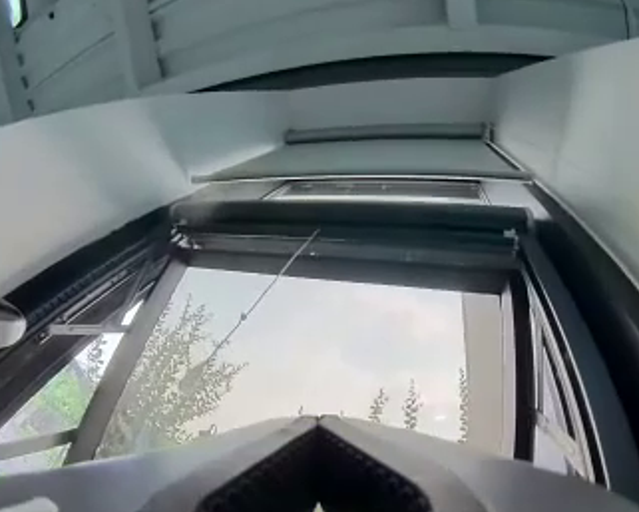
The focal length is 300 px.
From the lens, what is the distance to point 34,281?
373mm

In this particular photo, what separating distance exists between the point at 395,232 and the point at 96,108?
579 mm

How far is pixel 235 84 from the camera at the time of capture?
1313mm

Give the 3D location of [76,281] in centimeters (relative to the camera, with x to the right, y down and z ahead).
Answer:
(-41.3, 4.1, 43.4)

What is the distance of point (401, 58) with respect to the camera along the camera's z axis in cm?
105.6

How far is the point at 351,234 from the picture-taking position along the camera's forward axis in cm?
49.4

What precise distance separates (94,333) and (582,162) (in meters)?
0.831

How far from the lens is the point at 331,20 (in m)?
1.214

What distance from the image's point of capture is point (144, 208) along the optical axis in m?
0.588

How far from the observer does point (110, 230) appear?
0.514 m

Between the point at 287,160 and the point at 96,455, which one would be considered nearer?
the point at 96,455

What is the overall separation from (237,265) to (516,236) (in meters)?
0.509

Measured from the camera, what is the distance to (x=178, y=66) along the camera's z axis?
157.0cm

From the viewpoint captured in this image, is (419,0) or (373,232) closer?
(373,232)

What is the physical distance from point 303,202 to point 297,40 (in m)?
1.223

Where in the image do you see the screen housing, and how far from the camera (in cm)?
(363, 216), 49.8 cm

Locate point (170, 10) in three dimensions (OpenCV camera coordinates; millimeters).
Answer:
(-862, -1437, 1396)

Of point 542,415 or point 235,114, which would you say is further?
point 235,114
